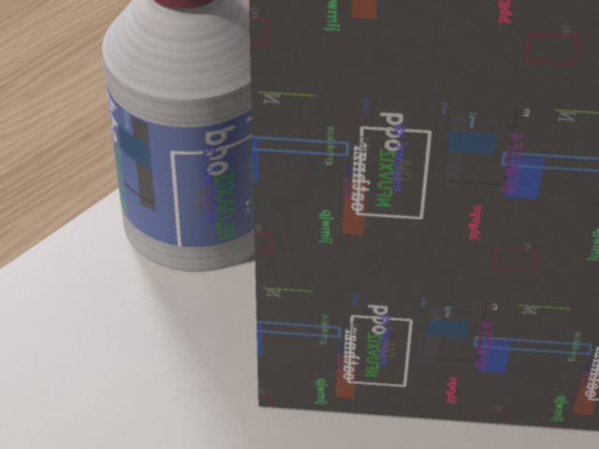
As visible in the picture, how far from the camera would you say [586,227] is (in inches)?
17.25

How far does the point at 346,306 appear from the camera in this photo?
0.47 m

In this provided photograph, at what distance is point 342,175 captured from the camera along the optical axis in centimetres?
43.1

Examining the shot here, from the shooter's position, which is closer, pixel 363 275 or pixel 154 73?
pixel 363 275

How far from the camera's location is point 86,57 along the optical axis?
6.195 ft

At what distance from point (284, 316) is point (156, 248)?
0.325 feet

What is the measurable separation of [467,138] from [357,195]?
1.63 inches

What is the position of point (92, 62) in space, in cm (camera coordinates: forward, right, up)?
(188.1, -27.9, 21.9)

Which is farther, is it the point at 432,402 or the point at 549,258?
the point at 432,402

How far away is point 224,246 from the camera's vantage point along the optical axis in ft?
1.83

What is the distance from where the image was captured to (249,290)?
0.56 meters

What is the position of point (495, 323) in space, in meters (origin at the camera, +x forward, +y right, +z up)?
(0.474, 0.067, -0.034)

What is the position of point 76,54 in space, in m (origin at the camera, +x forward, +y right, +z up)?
(1.892, -0.303, 0.230)

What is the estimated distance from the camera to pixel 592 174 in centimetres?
42.2

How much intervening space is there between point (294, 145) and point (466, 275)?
0.08 meters

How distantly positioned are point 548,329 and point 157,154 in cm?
15.9

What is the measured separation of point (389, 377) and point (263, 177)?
10.5 centimetres

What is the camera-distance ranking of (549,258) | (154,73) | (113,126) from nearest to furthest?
(549,258) → (154,73) → (113,126)

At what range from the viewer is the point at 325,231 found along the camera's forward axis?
0.45m

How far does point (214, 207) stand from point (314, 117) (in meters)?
0.14

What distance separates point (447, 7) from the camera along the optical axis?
382 millimetres

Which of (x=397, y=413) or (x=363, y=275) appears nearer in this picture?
(x=363, y=275)

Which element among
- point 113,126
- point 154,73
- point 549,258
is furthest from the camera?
point 113,126
